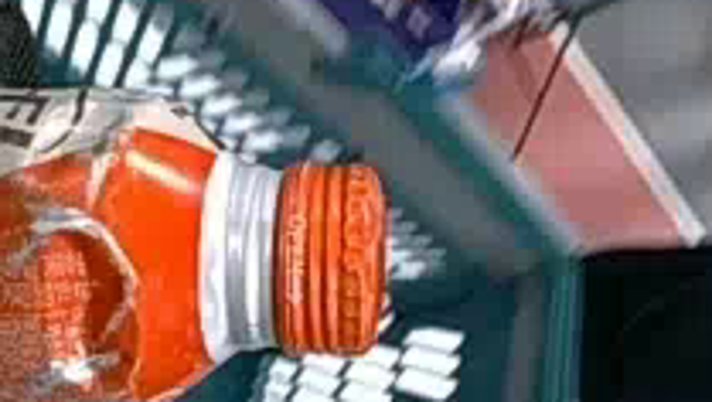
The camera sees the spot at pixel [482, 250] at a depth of 38 cm.
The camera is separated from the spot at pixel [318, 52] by 30 cm.
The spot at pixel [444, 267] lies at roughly 40 cm from the camera.
